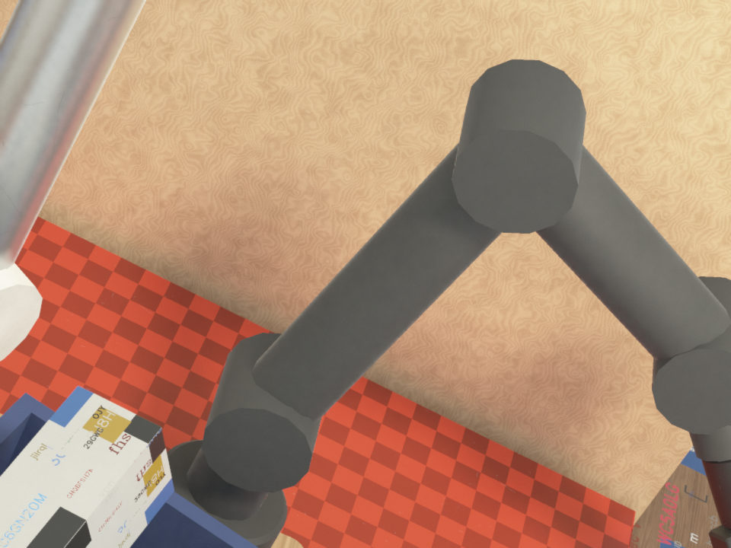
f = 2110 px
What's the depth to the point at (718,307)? 4.8 feet
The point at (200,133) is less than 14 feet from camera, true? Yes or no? yes
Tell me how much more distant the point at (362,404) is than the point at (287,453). 0.9 feet
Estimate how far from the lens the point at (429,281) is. 4.5 feet
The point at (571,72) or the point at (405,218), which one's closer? the point at (405,218)
